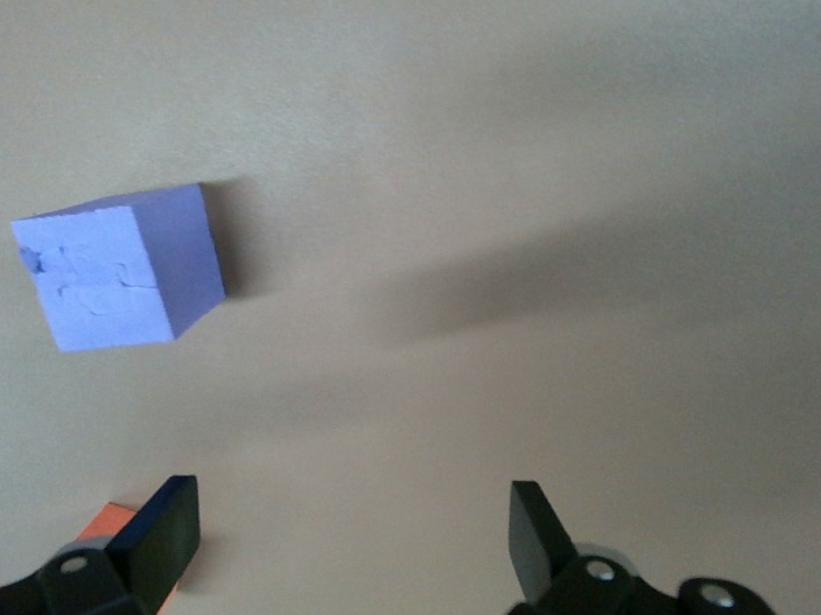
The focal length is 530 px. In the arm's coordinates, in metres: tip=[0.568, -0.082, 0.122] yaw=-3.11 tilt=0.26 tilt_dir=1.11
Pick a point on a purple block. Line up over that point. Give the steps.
Purple block: pixel (118, 269)
Spot straight below the gripper: (398, 349)
Offset right in the image ~ -0.114 m
Offset up in the image ~ 0.058 m
Image right, in the arm's axes = (cos(yaw), sin(yaw)) = (cos(-3.11), sin(-3.11)) = (-1.000, -0.032)
Image up, in the arm's axes = (-sin(yaw), cos(yaw)) = (0.032, -1.000)
Move = offset right * image right + offset up * image up = -0.114 * (-1.000, -0.032) + 0.058 * (0.032, -1.000) = (0.116, -0.054) m
Goal = tip + move = (0.568, -0.082) + (0.116, -0.054) = (0.684, -0.136) m
Distance to move = sqrt(0.116**2 + (-0.054)**2) = 0.128 m
Lined up already (within 0.02 m)? 0.128 >= 0.02, so no
